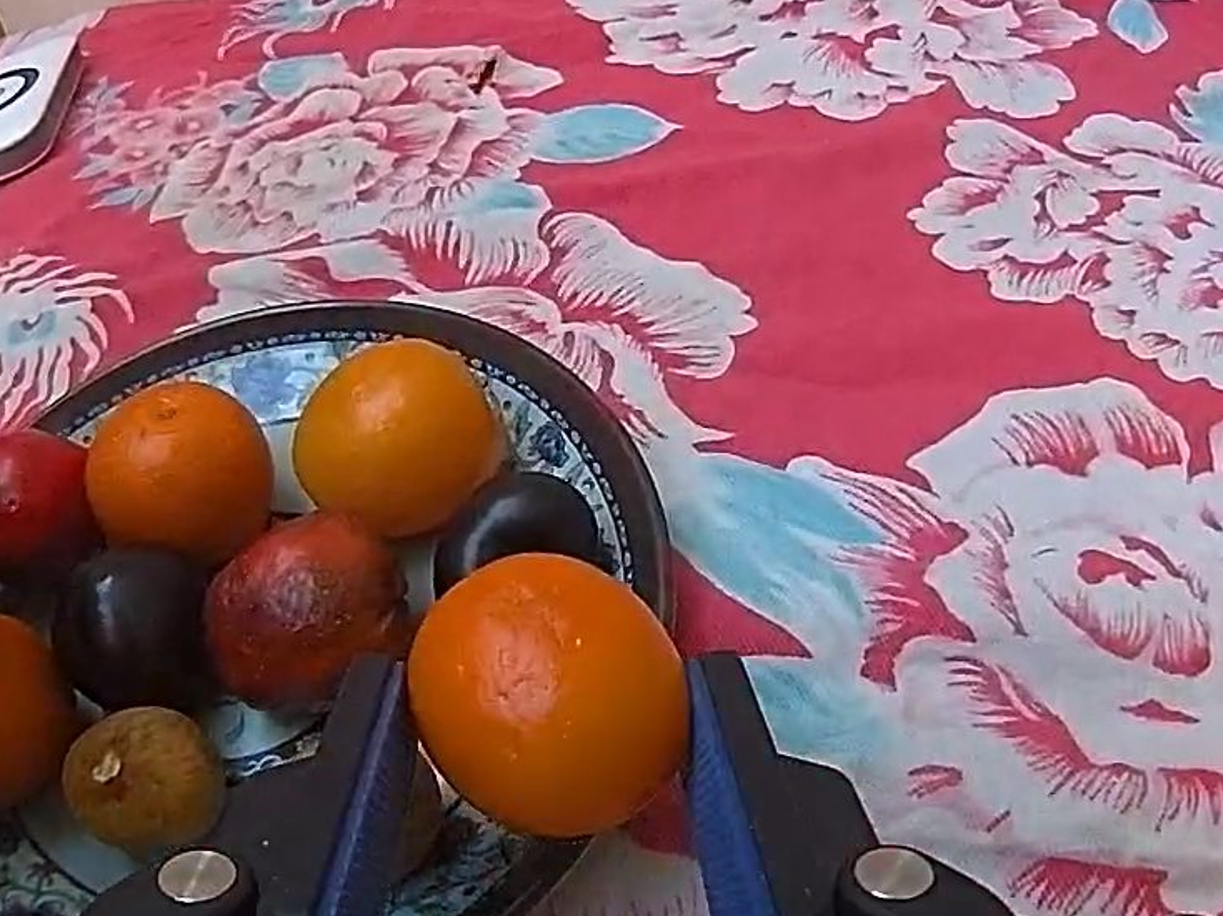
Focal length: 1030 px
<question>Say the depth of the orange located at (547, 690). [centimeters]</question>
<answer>Around 10 cm</answer>
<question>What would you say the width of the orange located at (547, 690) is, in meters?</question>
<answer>Around 0.03 m</answer>
